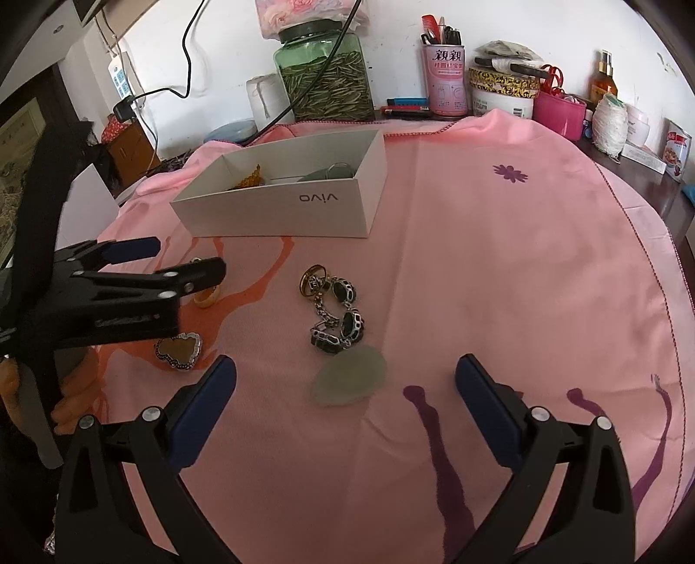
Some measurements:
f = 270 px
Pick the nearer of pixel (395,455) and pixel (435,94). Answer in a sentence.
The nearer one is pixel (395,455).
Is pixel (189,437) less than 100 mm out from the lens?
Yep.
What distance separates pixel (352,437) from the camera? [mm] Tell me briefly.
Approximately 103 mm.
How far back from the lens is pixel (190,191)? [mm] Tell me briefly.
Close to 225 mm.
How far into the scene is pixel (243,222), counting from the camera? [mm] Tell me briefly.
Close to 202 mm.
What depth would a depth sensor at the camera report for pixel (150,263)? [mm] Answer in a sentence.
It's 232 mm away.
